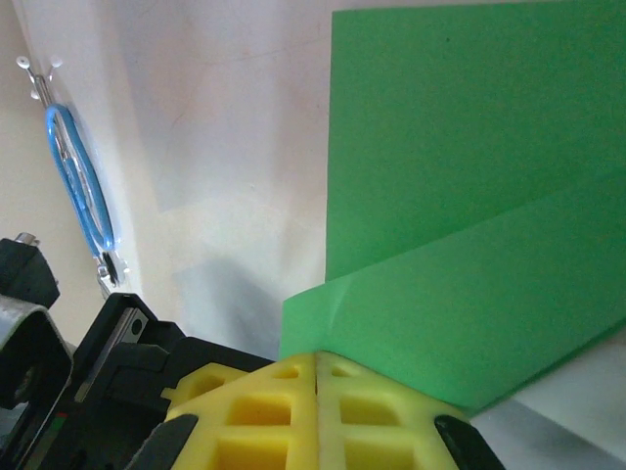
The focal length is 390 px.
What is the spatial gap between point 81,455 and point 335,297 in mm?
96

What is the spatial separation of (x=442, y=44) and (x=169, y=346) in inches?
5.95

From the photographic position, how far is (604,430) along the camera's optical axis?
0.067 meters

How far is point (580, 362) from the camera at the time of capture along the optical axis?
6.6 centimetres

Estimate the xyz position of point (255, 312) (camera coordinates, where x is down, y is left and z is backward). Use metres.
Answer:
(0.035, 0.025, -0.171)

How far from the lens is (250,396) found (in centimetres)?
7.1

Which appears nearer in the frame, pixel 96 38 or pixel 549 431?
pixel 549 431

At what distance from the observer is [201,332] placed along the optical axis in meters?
0.252

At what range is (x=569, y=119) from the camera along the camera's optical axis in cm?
5.6

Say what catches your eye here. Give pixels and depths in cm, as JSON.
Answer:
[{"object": "paper", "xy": [460, 147], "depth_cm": 7.0}]

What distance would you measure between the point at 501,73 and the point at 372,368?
5.9cm

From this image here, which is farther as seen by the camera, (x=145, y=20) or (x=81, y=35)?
(x=81, y=35)

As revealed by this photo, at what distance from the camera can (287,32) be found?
0.100 meters

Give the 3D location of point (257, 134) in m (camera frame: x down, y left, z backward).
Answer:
(-0.033, 0.018, -0.126)

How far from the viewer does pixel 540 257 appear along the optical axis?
0.058 meters

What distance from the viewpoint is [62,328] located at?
634 mm

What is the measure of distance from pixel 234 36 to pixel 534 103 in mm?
95

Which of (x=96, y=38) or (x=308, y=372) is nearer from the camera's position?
(x=308, y=372)
